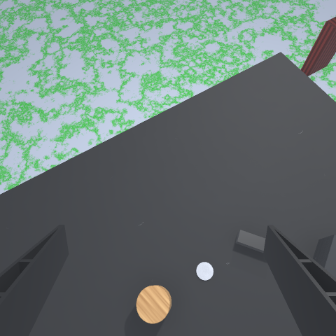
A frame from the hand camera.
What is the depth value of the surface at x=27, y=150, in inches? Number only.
60.0
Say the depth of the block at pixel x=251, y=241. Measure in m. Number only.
0.370
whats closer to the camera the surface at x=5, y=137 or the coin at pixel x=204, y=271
coin at pixel x=204, y=271
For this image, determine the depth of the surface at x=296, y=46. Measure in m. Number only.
1.702
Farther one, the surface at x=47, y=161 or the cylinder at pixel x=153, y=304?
surface at x=47, y=161
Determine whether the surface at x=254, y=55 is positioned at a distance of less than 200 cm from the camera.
Yes.
